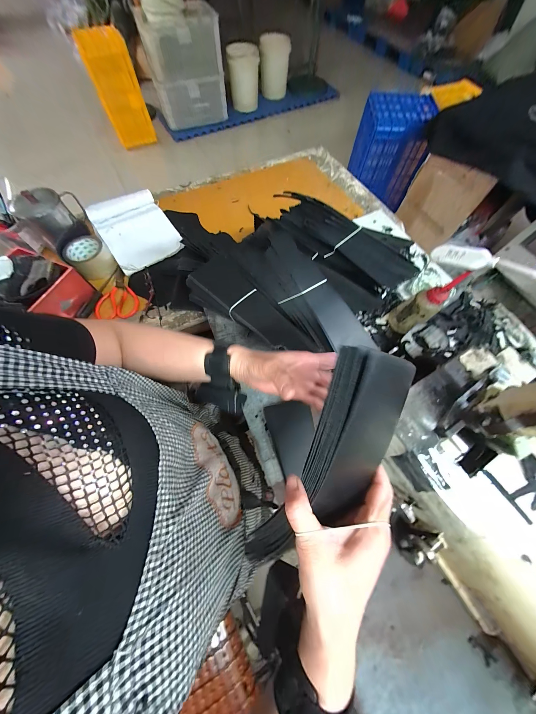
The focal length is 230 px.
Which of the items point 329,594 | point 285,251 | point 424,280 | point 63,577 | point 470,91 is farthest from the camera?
point 470,91

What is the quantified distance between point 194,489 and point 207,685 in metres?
0.548

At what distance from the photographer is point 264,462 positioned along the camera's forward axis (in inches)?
16.61

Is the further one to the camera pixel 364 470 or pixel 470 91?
pixel 470 91

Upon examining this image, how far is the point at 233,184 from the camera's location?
2.583ft

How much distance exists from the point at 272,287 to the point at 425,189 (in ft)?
4.806

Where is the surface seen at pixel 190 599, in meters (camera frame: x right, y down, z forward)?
(-0.053, 0.168, 0.158)

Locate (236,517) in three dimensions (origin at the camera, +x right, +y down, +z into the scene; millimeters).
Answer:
(-36, 186, 264)

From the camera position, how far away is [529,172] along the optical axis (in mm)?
1005

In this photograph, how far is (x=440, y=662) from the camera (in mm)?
321

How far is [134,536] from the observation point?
14.9 centimetres

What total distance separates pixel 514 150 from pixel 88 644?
6.051 feet

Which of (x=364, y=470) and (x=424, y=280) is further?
(x=424, y=280)

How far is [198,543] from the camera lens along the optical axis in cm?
18.9

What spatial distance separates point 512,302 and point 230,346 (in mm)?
2004

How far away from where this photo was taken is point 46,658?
0.106 meters

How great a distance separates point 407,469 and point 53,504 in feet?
1.294

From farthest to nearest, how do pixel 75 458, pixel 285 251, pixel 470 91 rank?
pixel 470 91, pixel 285 251, pixel 75 458

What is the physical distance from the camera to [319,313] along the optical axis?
0.436m

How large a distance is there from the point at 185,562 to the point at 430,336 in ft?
1.825

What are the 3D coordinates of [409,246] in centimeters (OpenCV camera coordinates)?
(36.9, -28.9, 59.3)

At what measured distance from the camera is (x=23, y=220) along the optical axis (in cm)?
58.1

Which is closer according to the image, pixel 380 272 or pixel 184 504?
pixel 184 504
